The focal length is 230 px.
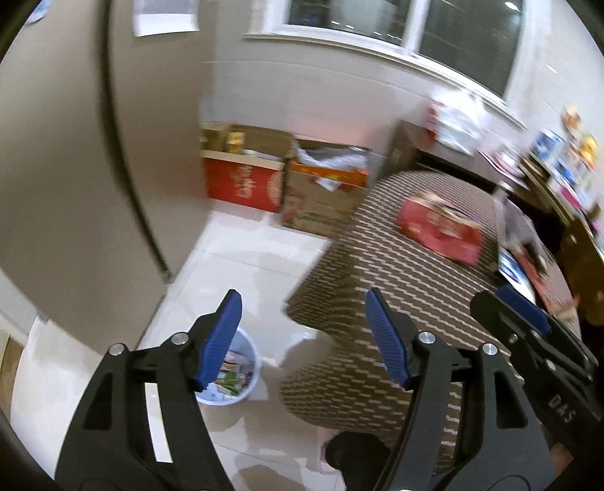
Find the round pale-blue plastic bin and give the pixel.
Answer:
[247,382]

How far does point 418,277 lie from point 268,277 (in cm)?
86.3

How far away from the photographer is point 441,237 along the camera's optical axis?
0.263 meters

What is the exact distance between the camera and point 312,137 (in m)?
1.207

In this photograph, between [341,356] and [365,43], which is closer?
[341,356]

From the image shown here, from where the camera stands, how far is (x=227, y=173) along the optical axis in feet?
3.874

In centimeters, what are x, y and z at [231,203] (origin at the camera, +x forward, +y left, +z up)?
(133.2, 42.9, 17.5)

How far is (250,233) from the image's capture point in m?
1.191

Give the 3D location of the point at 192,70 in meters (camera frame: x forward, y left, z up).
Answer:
(0.634, 0.411, 0.602)

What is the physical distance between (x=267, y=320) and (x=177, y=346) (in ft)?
2.885

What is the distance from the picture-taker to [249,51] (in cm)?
90.5

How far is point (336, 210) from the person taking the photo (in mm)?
1117

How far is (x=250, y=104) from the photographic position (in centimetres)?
112.5

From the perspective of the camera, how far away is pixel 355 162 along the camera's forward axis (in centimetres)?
102.2

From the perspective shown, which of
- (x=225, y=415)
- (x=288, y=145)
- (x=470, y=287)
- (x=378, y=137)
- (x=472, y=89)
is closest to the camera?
(x=470, y=287)

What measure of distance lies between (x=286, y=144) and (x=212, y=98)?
53.4 cm

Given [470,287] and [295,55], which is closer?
[470,287]

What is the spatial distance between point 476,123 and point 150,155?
129.4 cm
